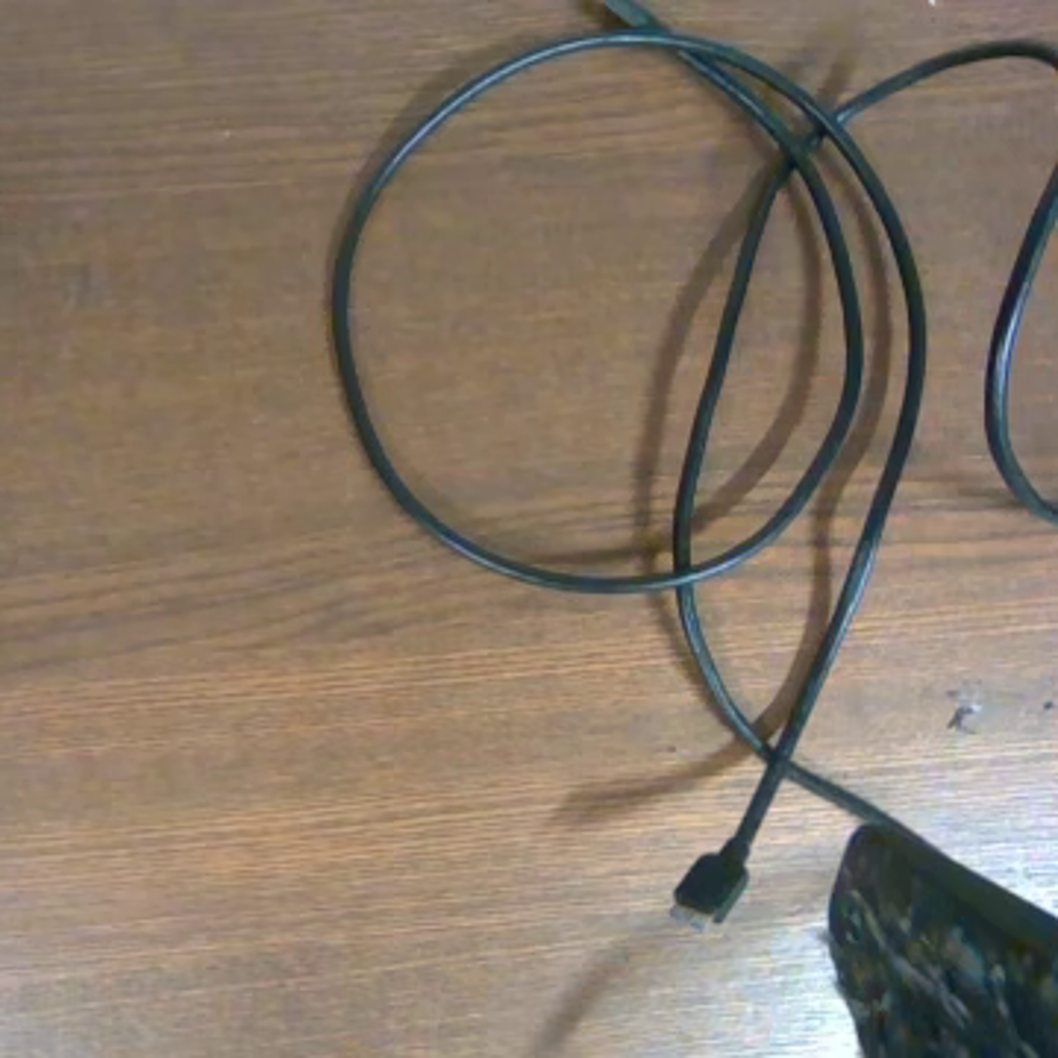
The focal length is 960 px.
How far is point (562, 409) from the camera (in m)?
0.343
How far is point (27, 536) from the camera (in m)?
0.334
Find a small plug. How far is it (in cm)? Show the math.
Position in the image: (709, 886)
Opposite edges: (685, 925), (735, 849)
Size in pixels = √((735 − 685)² + (925 − 849)²) = 91 px
Actual size ≈ 3.0 cm
Depth = focal length × actual size ÷ size in pixels = 960 × 3.0 ÷ 91 = 31.6 cm
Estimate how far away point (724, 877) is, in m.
0.317
